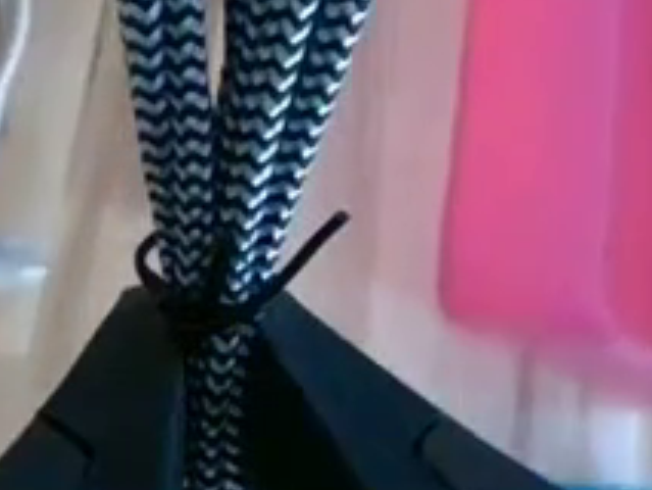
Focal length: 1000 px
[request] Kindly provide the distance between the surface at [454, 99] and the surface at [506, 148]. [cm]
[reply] 3.7
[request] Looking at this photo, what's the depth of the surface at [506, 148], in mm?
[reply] 392
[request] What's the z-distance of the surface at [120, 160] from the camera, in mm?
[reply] 289
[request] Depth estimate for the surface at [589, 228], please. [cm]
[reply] 35.5
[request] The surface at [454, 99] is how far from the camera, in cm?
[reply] 41.6
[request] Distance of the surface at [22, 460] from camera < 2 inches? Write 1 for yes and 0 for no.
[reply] 0
